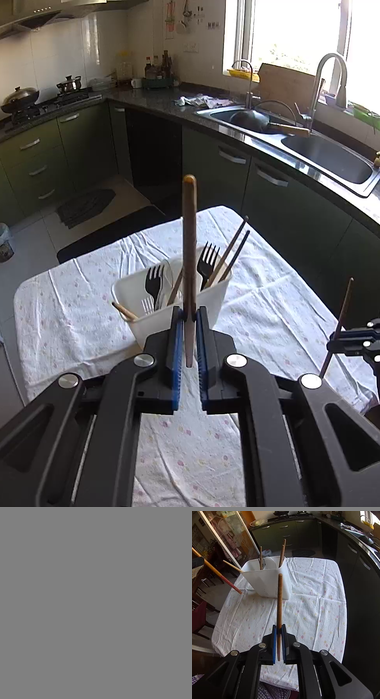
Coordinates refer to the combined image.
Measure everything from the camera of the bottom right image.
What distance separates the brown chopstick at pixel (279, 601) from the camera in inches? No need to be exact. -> About 5 inches.
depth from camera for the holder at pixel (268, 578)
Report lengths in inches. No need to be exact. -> About 10 inches.
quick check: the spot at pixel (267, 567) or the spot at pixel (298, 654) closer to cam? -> The spot at pixel (298, 654).
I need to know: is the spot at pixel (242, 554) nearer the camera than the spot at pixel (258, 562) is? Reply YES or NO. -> NO.
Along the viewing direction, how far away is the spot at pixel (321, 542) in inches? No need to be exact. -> About 53 inches.
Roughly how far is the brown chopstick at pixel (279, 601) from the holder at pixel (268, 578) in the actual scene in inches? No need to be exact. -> About 6 inches.
